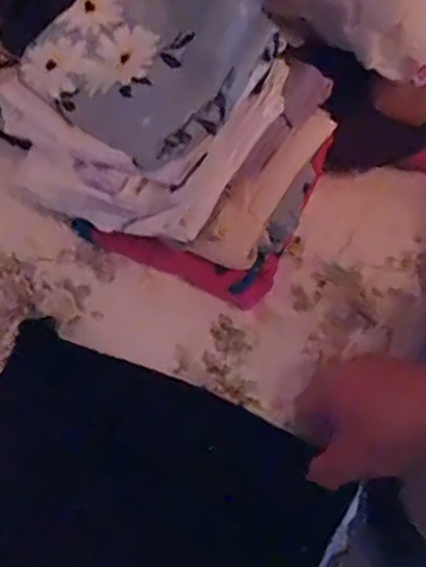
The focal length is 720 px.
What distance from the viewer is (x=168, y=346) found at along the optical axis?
613 millimetres

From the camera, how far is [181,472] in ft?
1.996

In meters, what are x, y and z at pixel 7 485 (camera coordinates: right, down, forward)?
(-0.170, 0.168, 0.584)

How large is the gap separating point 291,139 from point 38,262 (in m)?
0.246

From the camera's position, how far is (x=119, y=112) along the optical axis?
542 mm

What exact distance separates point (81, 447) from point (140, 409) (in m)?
0.060

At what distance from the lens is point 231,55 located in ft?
1.724

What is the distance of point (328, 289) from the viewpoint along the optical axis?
63.5 centimetres

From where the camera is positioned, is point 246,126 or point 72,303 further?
point 72,303

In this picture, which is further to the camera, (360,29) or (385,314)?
(385,314)

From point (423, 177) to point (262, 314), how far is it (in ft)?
0.692

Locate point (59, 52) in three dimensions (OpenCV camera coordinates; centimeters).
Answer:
(-12.5, -18.8, 58.3)

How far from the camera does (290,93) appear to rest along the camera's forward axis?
1.861 feet

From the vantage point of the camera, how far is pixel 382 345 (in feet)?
2.006

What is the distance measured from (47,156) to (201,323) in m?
0.194

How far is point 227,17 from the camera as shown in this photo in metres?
0.518

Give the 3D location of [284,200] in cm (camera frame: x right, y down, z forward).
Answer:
(5.7, -6.7, 59.9)

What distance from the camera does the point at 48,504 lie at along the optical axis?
23.35 inches

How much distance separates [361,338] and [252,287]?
0.099 metres

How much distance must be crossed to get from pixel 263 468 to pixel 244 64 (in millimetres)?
318
